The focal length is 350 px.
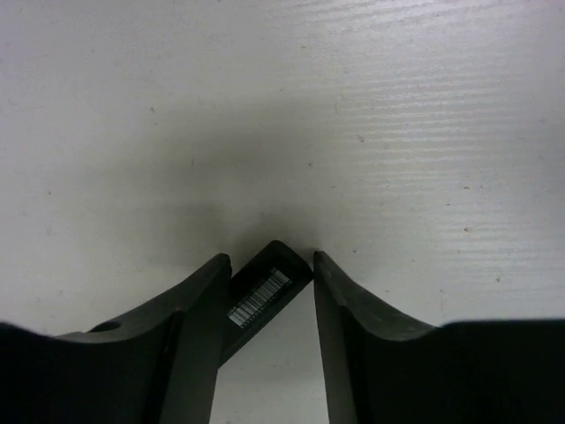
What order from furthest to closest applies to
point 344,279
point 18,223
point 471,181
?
1. point 18,223
2. point 471,181
3. point 344,279

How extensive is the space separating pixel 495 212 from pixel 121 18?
157mm

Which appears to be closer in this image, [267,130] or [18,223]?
[267,130]

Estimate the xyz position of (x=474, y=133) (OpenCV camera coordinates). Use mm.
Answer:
(69, -29, 125)

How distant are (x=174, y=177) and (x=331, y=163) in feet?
0.211

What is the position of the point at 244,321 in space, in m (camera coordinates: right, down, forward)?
(-0.016, 0.043, 0.141)

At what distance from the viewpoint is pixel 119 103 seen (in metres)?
0.135

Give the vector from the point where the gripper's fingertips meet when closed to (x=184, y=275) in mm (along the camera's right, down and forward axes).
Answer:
(-41, 9, 12)

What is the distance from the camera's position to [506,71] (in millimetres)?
116

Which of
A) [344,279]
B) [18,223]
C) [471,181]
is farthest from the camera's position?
[18,223]

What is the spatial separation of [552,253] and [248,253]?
4.88 inches

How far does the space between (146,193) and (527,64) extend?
0.150 m

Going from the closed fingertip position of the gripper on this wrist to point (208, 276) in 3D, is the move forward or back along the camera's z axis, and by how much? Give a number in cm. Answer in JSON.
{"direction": "back", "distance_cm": 3.7}

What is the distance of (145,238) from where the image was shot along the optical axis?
0.156 metres

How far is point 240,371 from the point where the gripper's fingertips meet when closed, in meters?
0.071

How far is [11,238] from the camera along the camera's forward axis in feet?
0.541

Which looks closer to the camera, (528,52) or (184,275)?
(528,52)

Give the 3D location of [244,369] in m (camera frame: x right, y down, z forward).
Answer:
(-0.020, 0.080, 0.179)

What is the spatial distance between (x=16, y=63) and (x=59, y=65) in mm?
18

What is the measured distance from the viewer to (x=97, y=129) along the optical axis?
14.0cm

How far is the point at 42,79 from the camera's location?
135 millimetres

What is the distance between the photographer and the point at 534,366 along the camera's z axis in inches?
1.23

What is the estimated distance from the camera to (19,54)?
0.434 feet

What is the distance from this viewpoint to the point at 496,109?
0.398 ft

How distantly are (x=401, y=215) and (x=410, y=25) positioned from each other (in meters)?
0.068

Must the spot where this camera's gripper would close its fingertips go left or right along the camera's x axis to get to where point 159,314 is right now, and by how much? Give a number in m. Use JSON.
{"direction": "left", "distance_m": 0.024}

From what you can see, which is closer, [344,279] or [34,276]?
[344,279]
